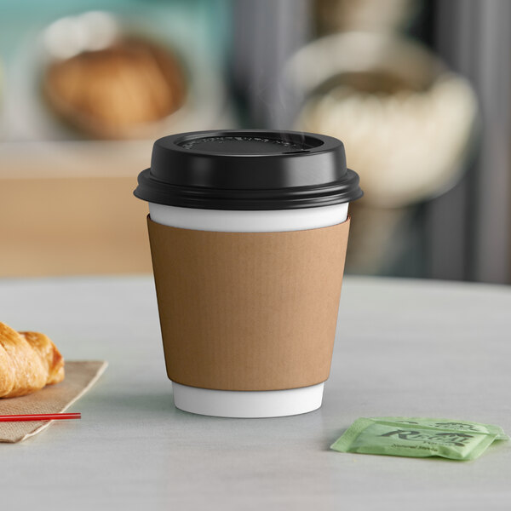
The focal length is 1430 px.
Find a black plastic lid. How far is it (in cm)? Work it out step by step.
Location: (249, 170)
Opposite edges: (141, 172), (358, 175)
Size in the image = sqrt((358 - 141)^2 + (175 - 172)^2) = 217 px
Physical size: about 8.0 cm
Distance = focal length * physical size / size in the image = 1430 * 8.0 / 217 = 52.7 cm
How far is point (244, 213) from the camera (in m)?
0.53
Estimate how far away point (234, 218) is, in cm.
53.0
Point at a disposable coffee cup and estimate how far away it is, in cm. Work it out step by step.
Location: (247, 266)
Opposite edges: (247, 130), (247, 416)
Size in the image = 416 - 130 = 286 px
Physical size: about 10.8 cm
Distance = focal length * physical size / size in the image = 1430 * 10.8 / 286 = 54.0 cm
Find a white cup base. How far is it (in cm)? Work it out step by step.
Location: (247, 400)
Opposite edges: (174, 400), (320, 402)
Size in the image = sqrt((320 - 174)^2 + (402 - 400)^2) = 146 px
Physical size: about 5.6 cm
Distance = focal length * physical size / size in the image = 1430 * 5.6 / 146 = 54.8 cm
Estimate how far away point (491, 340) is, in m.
0.68
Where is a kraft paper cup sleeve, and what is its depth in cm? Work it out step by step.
Location: (248, 305)
Opposite edges: (159, 305), (338, 305)
Size in the image = 338 - 159 = 179 px
Physical size: about 6.8 cm
Distance = focal length * physical size / size in the image = 1430 * 6.8 / 179 = 54.3 cm
